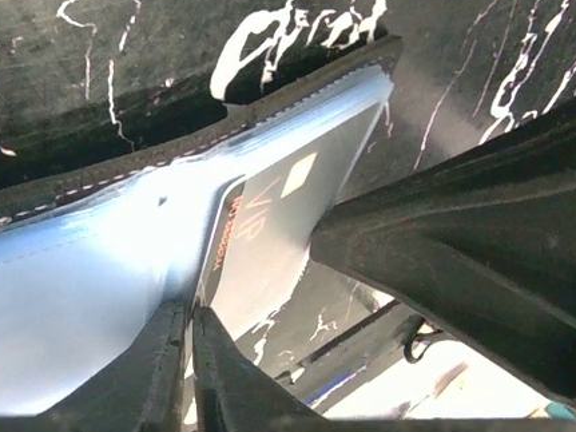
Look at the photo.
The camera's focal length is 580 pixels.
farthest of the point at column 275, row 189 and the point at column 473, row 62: The point at column 473, row 62
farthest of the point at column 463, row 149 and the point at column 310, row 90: The point at column 463, row 149
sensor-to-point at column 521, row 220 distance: 0.145 m
